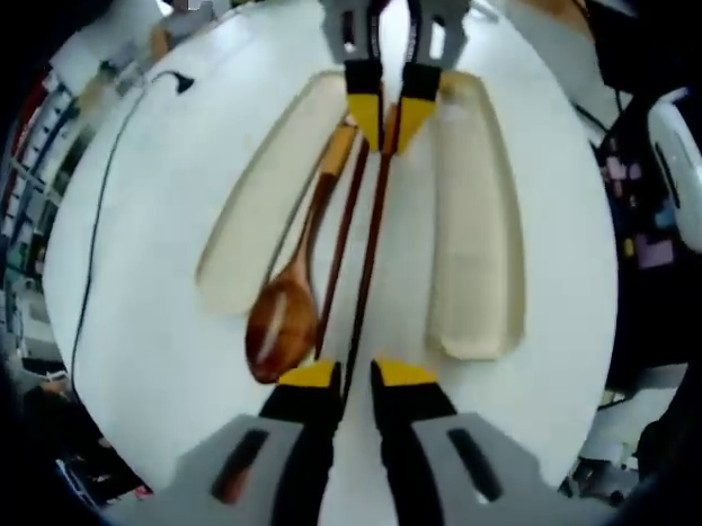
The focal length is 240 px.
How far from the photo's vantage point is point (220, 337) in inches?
5.04

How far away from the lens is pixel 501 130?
0.153 m

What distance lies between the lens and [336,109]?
169 millimetres

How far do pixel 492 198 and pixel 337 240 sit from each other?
0.358 feet

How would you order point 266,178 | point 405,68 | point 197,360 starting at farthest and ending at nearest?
1. point 266,178
2. point 197,360
3. point 405,68

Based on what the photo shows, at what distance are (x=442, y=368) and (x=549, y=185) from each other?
17.1cm

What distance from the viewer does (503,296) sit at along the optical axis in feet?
0.392

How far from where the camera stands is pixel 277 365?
10.8cm

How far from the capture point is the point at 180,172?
17.0cm

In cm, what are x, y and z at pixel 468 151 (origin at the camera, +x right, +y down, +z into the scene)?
(8.8, -8.4, 14.8)

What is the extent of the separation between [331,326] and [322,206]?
0.072m

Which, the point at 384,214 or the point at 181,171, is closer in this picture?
the point at 384,214

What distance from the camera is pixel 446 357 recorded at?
0.377 ft

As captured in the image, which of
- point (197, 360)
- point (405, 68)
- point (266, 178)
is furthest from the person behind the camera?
point (266, 178)

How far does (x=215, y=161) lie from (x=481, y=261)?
8.60 inches

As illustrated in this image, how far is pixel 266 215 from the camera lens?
0.479ft

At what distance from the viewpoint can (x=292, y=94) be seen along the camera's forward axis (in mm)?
182

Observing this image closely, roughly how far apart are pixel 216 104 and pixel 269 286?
23.9 centimetres

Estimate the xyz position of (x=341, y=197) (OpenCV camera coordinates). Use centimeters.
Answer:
(-0.6, -4.1, 14.5)

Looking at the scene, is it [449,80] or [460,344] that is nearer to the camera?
[460,344]

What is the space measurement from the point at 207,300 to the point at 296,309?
2.68 inches

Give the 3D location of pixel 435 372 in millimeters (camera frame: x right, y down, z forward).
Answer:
(46, 60, 114)
